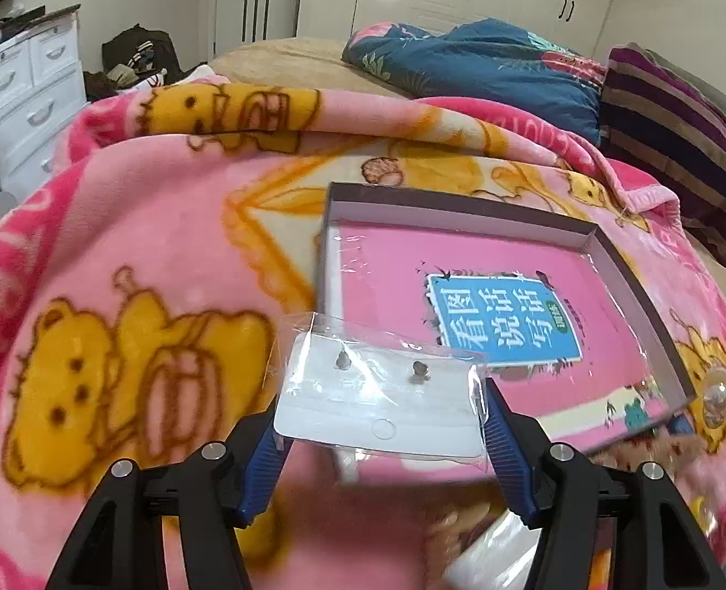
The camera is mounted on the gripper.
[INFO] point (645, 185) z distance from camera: 44.1 cm
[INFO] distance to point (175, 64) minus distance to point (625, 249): 100.7 cm
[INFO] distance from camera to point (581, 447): 17.4 cm
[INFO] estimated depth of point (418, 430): 9.6 cm
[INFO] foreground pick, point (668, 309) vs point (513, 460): point (513, 460)
